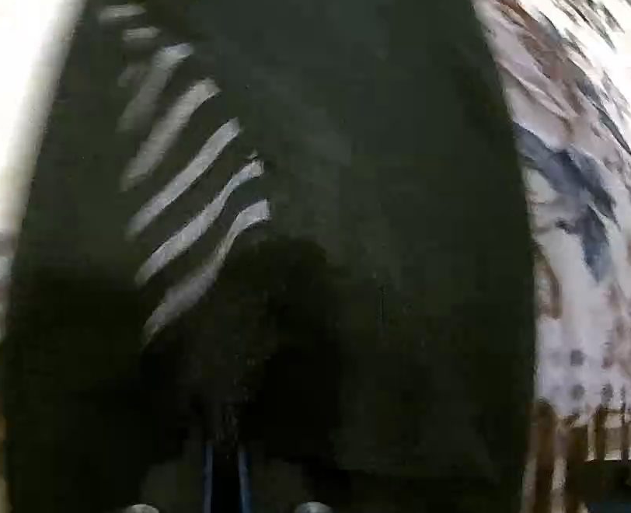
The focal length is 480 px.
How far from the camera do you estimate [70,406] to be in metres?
0.11

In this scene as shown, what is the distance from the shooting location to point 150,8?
16.4cm

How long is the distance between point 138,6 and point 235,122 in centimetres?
6.7

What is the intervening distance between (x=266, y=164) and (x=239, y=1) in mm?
82

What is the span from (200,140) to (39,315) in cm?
7.5

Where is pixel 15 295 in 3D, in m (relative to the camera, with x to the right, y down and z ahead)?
(-0.084, 0.010, 0.117)

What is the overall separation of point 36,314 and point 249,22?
138 millimetres

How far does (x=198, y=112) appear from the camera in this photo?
15.5 centimetres

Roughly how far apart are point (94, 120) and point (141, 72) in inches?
0.99

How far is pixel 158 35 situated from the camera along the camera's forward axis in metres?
0.16

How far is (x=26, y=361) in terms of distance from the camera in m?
0.12

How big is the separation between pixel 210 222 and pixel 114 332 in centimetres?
4.4

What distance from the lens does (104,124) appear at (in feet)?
0.47

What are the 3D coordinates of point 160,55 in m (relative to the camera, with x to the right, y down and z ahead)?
(-0.053, -0.073, 0.157)

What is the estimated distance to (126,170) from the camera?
0.14 metres

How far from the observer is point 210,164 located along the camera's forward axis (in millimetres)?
151

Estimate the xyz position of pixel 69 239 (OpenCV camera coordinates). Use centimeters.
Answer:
(-7.1, -0.6, 12.8)

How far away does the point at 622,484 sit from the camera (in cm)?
15.6
